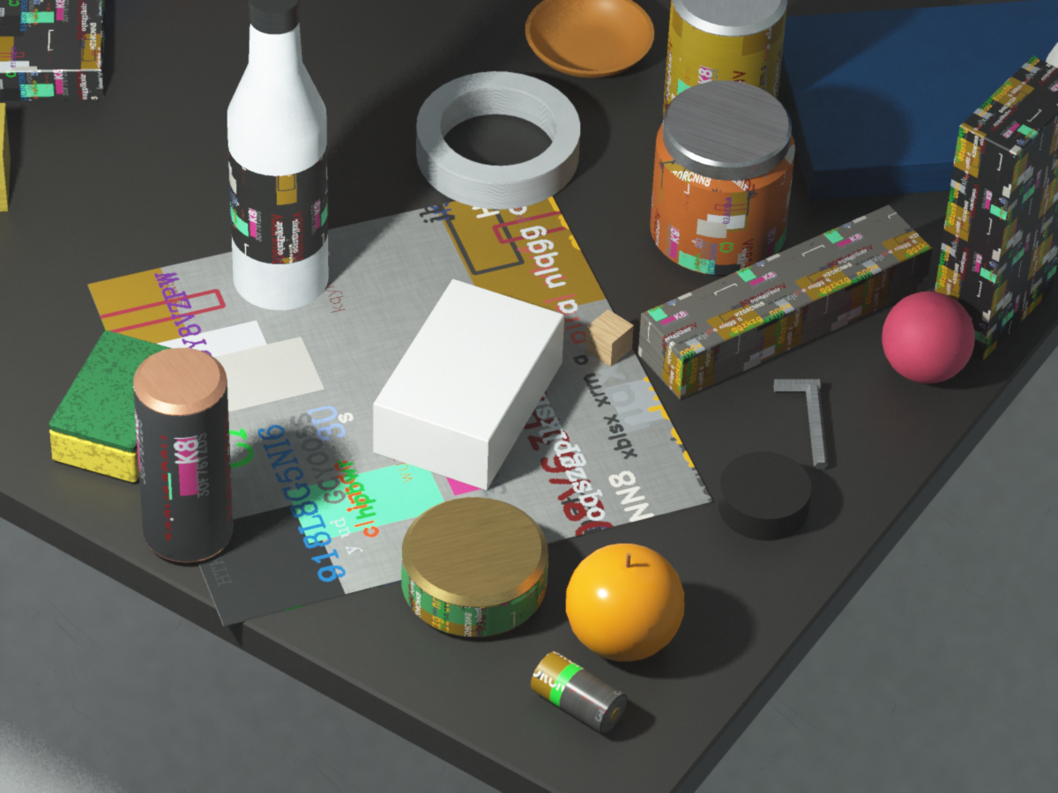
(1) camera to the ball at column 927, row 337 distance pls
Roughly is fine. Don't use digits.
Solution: Eight feet
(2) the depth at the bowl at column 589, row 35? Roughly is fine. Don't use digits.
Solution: Nine feet
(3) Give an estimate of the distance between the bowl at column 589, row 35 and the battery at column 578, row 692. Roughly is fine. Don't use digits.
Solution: Two feet
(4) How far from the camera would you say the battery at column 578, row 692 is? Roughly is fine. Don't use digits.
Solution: Seven feet
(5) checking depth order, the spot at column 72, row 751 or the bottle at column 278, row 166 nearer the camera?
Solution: The bottle at column 278, row 166
